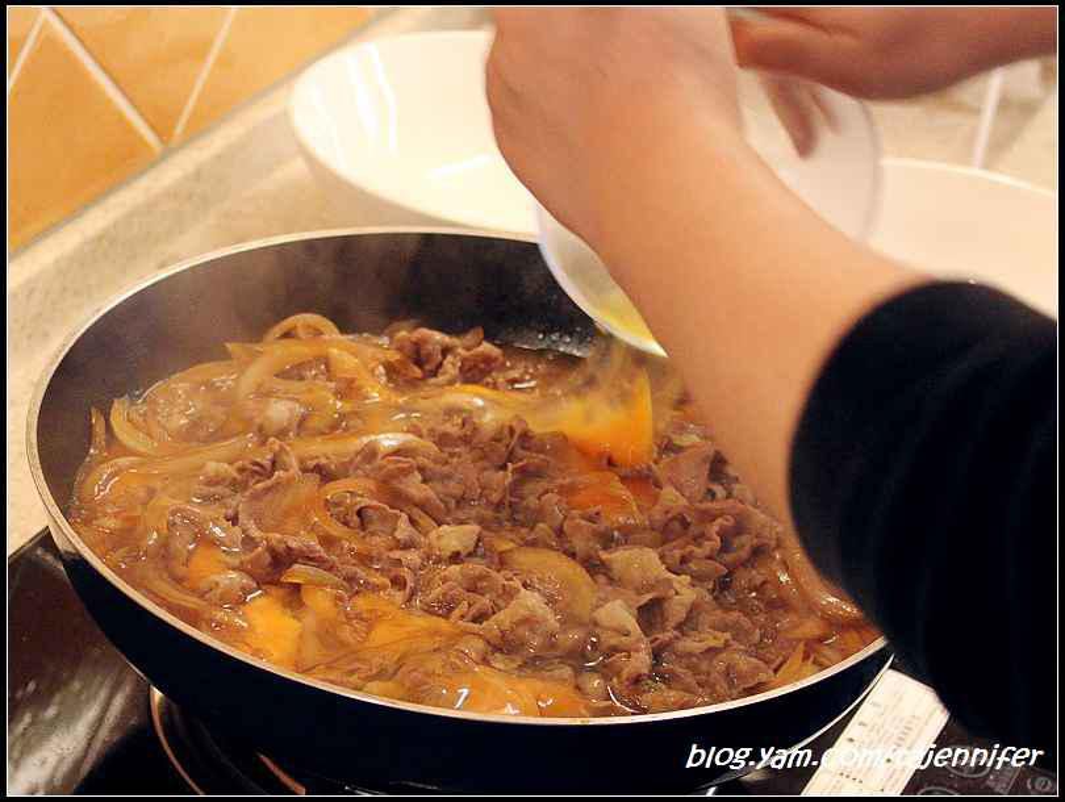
What is the distance between the camera and the frying pan at (317, 707)?
60 centimetres.
I need the actual distance from the black sleeve at (944, 497) to the frying pan at (317, 707), not the on-screen one.
22 centimetres.
Can you tell how far the black sleeve at (944, 497) is from the camera?
49 centimetres.
Depth of the point at (354, 512) from the viewer?
72 centimetres.
